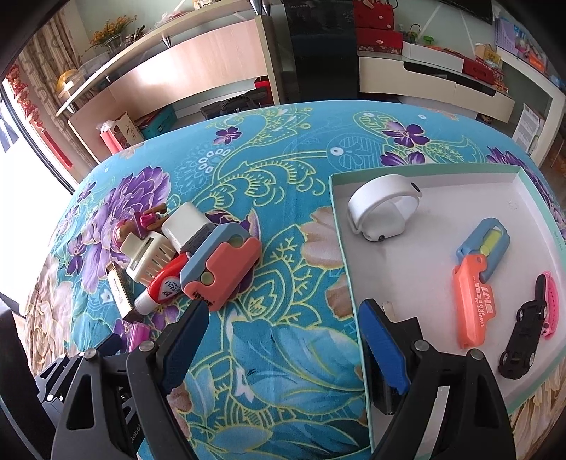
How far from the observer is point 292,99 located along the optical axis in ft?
3.849

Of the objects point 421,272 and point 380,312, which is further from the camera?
point 421,272

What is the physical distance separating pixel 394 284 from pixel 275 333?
0.096 m

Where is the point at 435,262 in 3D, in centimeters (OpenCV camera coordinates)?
(12.7, 1.6, 14.6)

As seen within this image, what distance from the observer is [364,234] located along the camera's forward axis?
166mm

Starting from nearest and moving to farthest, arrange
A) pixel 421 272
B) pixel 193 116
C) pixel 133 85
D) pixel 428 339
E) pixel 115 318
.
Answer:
pixel 428 339 → pixel 421 272 → pixel 115 318 → pixel 133 85 → pixel 193 116

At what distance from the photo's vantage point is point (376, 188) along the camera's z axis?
0.141m

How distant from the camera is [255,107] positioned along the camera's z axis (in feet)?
3.098

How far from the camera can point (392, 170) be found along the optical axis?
6.75 inches

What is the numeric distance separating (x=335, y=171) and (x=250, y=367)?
0.655 ft

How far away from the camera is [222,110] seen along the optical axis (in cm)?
85.2

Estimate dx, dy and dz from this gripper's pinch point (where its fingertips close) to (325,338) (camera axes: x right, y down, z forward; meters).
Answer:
(0.029, 0.030, 0.010)

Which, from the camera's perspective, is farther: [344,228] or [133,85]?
[133,85]

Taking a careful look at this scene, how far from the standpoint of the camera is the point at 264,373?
13.3 cm

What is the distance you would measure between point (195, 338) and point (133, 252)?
0.491 feet

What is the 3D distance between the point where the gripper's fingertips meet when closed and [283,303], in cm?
3.1

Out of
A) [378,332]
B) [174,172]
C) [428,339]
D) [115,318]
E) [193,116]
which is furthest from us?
[193,116]

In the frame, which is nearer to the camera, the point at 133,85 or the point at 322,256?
the point at 322,256

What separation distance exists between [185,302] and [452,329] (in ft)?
0.733

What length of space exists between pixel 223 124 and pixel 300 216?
223 millimetres

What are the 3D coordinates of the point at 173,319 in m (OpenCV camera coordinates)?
(-0.095, 0.067, 0.166)

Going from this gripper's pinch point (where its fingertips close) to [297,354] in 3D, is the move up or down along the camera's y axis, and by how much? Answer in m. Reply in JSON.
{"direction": "down", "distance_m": 0.041}

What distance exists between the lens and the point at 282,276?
171 mm

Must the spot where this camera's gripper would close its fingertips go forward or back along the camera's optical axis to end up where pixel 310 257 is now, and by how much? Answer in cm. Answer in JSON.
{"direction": "forward", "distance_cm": 4.5}

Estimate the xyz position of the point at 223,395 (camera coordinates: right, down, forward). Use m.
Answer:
(-0.043, 0.112, 0.127)

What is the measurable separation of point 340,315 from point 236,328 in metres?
0.079

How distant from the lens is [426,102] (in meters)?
0.932
